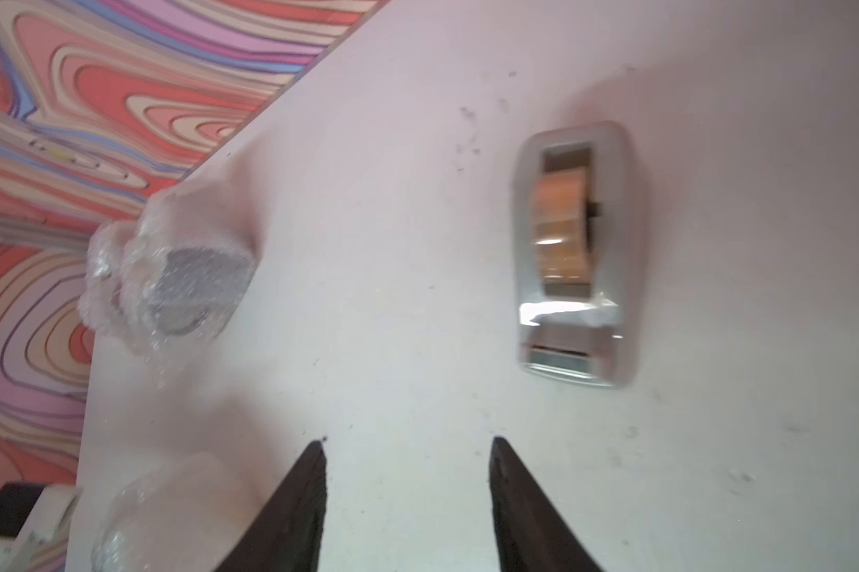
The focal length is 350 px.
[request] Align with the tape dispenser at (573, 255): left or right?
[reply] right
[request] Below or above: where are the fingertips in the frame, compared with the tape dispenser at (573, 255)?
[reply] below
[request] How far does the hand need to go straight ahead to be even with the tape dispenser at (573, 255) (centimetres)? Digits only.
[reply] 7.9
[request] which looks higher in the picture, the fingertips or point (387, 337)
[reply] point (387, 337)
